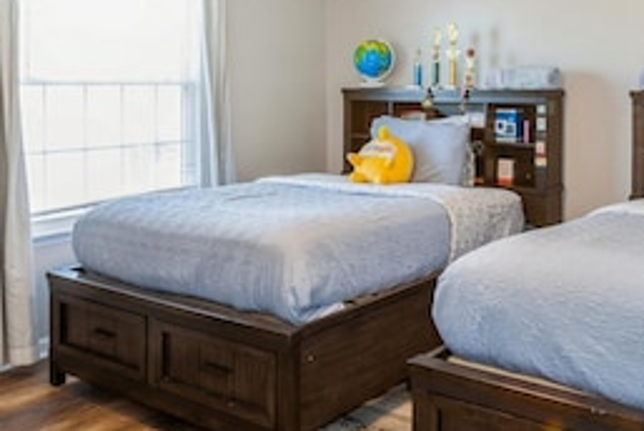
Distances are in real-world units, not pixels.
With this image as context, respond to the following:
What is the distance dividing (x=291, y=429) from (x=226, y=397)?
0.33 metres

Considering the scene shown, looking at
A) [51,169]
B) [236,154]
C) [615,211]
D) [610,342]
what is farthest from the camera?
[236,154]

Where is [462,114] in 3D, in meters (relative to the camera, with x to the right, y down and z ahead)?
(0.90, -0.65, 4.55)

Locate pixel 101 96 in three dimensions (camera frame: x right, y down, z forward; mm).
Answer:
(-1198, -690, 4296)

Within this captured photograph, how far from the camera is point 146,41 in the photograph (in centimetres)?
441

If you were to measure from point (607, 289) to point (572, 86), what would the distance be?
2517 millimetres

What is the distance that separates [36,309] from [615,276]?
3.08 metres

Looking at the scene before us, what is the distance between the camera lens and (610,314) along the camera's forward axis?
197 cm

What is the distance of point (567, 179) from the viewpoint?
14.1ft

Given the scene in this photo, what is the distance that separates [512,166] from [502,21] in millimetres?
938

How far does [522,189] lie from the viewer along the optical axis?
172 inches

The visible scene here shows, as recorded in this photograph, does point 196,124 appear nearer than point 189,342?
No

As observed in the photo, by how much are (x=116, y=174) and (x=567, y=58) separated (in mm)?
2724

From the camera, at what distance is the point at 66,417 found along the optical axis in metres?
3.48

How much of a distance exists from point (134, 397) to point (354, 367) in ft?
3.17

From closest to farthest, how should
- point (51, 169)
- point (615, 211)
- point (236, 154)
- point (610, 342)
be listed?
point (610, 342) → point (615, 211) → point (51, 169) → point (236, 154)

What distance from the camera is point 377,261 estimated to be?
10.3 feet

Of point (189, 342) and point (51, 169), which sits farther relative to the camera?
point (51, 169)

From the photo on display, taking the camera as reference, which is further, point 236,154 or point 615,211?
point 236,154

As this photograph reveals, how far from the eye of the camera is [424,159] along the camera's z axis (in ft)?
13.9

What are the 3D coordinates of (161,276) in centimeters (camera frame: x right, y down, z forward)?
(-63, 23, 326)

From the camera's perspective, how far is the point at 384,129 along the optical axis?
436cm

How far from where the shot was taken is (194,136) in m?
4.69
